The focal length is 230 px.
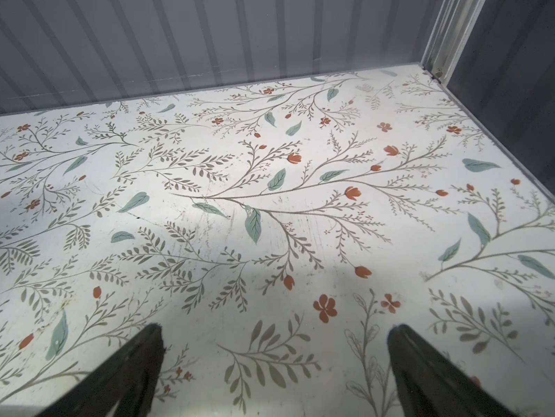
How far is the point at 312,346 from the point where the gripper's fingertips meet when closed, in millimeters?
75

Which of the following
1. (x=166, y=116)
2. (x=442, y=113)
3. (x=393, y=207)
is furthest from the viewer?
(x=166, y=116)

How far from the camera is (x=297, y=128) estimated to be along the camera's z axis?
0.295m

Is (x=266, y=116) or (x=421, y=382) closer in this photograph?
(x=421, y=382)

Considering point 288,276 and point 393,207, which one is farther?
point 393,207

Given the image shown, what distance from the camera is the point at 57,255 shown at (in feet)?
0.694

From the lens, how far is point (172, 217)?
0.227m

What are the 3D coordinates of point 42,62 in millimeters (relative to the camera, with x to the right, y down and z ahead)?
(-369, -214, 364)

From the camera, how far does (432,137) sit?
26.7 cm

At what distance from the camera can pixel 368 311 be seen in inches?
6.58

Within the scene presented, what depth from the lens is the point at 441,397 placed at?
7.0 centimetres

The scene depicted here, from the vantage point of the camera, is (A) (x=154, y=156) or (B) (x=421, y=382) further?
(A) (x=154, y=156)

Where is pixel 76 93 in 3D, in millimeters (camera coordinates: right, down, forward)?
(-349, -186, 403)

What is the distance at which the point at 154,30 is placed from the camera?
34.2cm

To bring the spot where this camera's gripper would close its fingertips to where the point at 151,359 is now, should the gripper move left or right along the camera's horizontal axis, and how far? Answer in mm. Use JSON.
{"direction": "left", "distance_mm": 49}

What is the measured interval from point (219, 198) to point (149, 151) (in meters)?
0.125

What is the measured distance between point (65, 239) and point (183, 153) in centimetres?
13.8

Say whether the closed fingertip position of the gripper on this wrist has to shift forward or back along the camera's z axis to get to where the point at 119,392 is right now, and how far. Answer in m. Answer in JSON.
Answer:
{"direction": "back", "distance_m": 0.023}

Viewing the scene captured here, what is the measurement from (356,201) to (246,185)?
112mm

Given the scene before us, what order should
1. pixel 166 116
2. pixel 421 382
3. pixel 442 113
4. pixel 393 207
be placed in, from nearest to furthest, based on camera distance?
1. pixel 421 382
2. pixel 393 207
3. pixel 442 113
4. pixel 166 116

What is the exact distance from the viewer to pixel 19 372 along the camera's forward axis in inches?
6.32

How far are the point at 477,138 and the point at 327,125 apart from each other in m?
0.168

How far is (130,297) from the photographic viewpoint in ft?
0.607

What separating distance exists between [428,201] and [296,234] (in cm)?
12.9

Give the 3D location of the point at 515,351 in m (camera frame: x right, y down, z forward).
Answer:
(0.150, 0.084, 0.147)

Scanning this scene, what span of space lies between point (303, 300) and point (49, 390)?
174mm

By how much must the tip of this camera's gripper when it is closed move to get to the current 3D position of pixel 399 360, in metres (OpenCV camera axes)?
(0.048, 0.007, -0.002)
